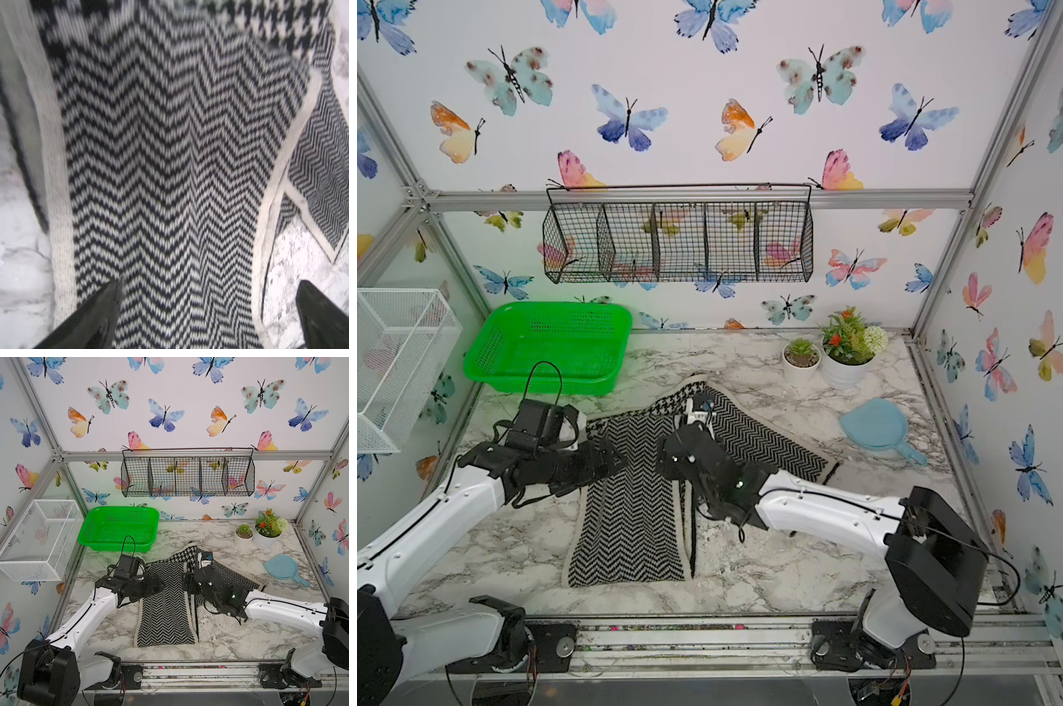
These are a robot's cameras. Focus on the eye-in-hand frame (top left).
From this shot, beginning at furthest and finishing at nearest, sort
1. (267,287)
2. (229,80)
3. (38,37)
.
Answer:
(267,287), (229,80), (38,37)

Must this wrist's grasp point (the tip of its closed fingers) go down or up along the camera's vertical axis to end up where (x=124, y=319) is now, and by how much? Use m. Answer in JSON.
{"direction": "down", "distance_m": 0.072}

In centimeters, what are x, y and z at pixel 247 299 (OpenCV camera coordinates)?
(9.0, 14.4, 22.7)

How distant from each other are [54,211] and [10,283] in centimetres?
5.7

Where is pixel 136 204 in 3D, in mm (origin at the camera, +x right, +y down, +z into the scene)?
(-31, 25, 178)

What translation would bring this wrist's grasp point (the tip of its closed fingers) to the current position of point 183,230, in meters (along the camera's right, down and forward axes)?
(-0.005, -0.001, 0.095)

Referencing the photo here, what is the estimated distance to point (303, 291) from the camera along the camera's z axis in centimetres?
7.4

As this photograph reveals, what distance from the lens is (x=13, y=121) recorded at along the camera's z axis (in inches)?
6.27

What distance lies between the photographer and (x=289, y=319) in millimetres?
293

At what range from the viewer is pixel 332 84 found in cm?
27.9

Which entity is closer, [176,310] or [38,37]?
[38,37]

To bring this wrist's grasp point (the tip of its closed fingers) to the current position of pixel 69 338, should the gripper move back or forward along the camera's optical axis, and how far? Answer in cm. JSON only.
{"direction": "back", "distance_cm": 2.4}

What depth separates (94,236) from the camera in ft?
0.577

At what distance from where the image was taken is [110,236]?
17.9 cm

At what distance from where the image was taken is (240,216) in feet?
0.680

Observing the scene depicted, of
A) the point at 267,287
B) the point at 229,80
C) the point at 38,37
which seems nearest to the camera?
the point at 38,37

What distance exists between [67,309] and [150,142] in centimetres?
14.8

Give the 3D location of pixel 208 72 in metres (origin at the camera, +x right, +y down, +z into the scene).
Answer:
(0.031, -0.083, 0.168)

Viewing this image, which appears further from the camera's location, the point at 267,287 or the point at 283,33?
the point at 267,287

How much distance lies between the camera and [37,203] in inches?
6.59

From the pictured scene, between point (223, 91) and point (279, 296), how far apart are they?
0.294m

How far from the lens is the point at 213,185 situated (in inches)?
7.67

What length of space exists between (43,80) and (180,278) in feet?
0.622

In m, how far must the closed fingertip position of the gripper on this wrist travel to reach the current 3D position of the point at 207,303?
0.140

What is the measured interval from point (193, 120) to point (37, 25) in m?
0.123

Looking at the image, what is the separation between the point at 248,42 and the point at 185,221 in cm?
16.5
